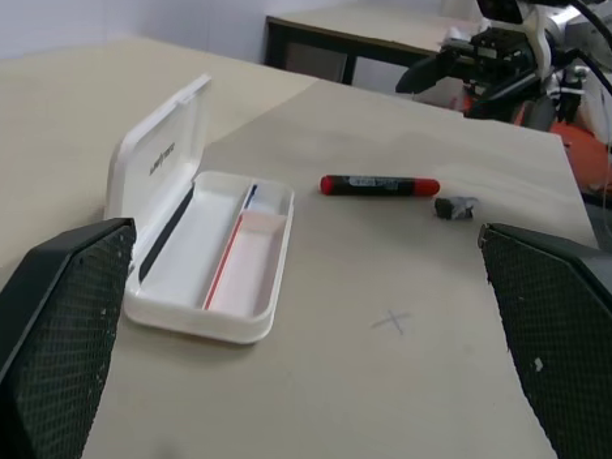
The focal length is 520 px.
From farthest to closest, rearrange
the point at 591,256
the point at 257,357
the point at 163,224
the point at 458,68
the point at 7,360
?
the point at 458,68
the point at 163,224
the point at 257,357
the point at 591,256
the point at 7,360

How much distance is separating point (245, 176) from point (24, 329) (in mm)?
365

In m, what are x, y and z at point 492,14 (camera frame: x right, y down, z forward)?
(0.157, -0.182, 0.432)

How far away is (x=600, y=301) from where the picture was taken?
72 millimetres

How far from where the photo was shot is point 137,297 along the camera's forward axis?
25.8cm

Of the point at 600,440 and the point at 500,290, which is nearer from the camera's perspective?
the point at 600,440

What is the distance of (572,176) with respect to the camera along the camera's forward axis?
62.3 centimetres

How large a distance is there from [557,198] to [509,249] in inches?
19.71

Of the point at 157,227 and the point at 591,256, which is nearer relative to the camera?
the point at 591,256

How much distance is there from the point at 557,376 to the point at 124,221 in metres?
0.08

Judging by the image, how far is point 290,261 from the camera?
0.34 metres

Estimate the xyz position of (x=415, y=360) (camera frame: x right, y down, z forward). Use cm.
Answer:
(5.8, 7.0, 28.1)

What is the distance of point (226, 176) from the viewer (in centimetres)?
41.5

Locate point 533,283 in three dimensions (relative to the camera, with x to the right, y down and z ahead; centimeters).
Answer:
(3.8, 0.9, 8.8)

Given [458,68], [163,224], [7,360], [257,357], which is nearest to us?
[7,360]

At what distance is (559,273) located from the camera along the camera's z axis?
8.0cm

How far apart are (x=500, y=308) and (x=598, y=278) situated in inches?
1.12

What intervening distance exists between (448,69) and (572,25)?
106mm

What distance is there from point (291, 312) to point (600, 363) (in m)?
0.23

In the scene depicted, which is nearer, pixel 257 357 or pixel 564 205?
pixel 257 357

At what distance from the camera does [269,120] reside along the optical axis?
0.60 meters

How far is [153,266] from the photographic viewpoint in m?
0.32

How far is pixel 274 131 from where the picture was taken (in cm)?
57.6
